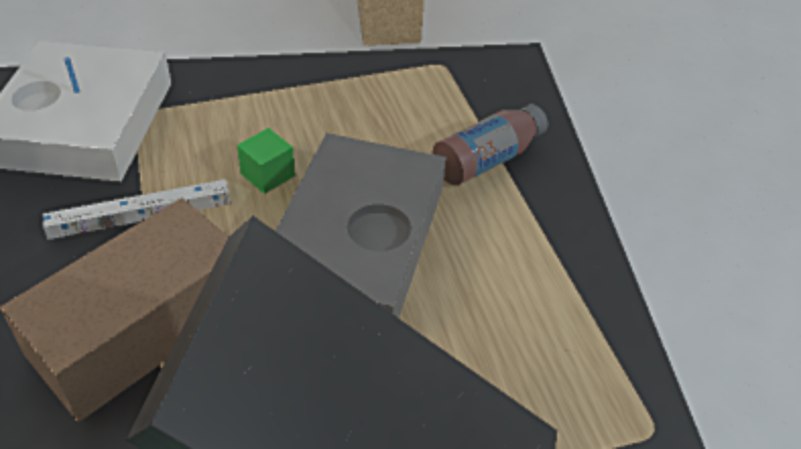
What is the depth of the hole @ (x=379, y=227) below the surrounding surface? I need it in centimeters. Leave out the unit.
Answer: 1.0
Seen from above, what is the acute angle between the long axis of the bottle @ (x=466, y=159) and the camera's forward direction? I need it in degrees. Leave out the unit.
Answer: 50
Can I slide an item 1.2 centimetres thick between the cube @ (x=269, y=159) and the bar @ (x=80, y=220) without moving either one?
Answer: yes
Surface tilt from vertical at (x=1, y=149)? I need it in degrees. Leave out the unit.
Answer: 1
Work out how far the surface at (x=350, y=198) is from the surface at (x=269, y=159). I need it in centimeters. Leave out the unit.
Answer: 9.0
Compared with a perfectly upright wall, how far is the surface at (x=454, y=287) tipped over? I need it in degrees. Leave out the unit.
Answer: 90
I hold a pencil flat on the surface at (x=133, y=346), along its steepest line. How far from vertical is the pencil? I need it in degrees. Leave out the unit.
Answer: 0
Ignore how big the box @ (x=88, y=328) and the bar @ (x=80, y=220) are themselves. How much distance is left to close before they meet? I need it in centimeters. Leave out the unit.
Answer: 4.4
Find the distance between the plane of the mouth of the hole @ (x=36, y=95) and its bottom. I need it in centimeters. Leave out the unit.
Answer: 1.4
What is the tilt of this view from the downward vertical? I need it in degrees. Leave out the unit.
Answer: 43
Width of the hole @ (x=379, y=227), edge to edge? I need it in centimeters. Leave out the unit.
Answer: 5.2
